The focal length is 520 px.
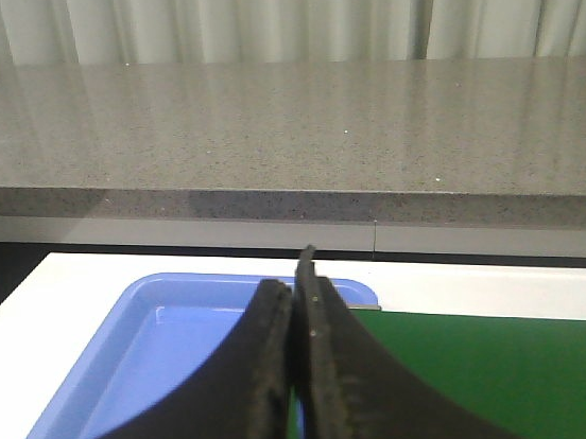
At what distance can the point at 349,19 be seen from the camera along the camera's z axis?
103.0cm

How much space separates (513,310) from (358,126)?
0.339 meters

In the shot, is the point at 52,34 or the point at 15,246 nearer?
the point at 15,246

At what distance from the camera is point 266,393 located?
7.4 centimetres

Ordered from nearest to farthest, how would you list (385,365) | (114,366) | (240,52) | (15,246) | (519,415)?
(385,365)
(519,415)
(114,366)
(15,246)
(240,52)

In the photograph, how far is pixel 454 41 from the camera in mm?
1050

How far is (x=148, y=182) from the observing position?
62.1 cm

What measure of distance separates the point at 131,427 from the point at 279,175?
1.850ft

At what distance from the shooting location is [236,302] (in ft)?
1.814

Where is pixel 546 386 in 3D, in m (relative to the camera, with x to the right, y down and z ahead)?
(0.175, 0.115, 0.369)

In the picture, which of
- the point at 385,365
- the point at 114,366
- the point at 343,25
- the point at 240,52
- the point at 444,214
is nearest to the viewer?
the point at 385,365

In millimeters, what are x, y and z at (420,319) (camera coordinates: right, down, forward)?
(104, 81, 431)

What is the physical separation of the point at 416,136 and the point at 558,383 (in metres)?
0.414

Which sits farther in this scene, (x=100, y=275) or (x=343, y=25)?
(x=343, y=25)

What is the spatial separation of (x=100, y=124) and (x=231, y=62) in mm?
408

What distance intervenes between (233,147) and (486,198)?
0.331m

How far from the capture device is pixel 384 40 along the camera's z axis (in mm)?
1057

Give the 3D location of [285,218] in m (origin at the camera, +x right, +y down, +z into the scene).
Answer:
(-0.009, -0.001, 0.612)

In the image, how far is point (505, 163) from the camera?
62.8 centimetres

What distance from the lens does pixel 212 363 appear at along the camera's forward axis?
0.082m

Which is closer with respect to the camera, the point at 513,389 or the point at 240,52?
the point at 513,389

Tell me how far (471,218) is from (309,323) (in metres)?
0.528

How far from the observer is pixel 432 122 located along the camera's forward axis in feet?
2.487
